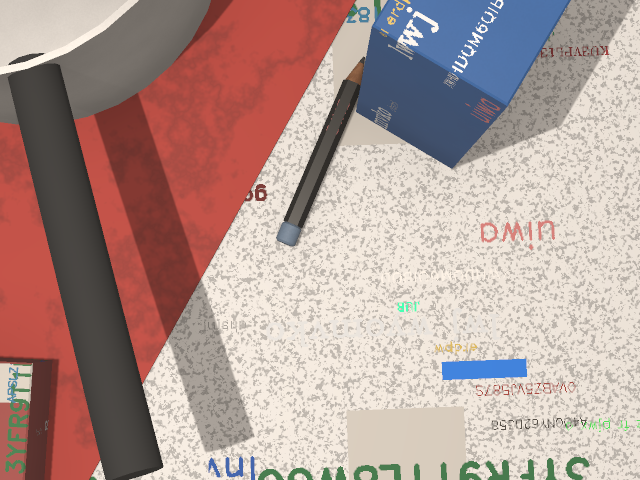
Q1. Looking at this photo, what's the depth of the pencil seen at (321,157)? Measure in mm. Roughly is fine.
A1. Around 530 mm.

Q2. From where this photo was taken, how far away is the surface at (176,398)? Measure in mm. Roughly is fine.
A2. Around 530 mm.

Q3. Not the pixel distance, the real one: how far is the surface at (444,159) from the surface at (84,421)? Measure in mm. Roughly is fine.
A3. Around 222 mm.

Q4. Work out how far the surface at (485,230) is from the camera's viewpoint. Measure in mm. Roughly is fine.
A4. Around 537 mm.

Q5. please estimate depth for the surface at (119,424)
Measure in mm. Roughly is fine.
A5. Around 387 mm.

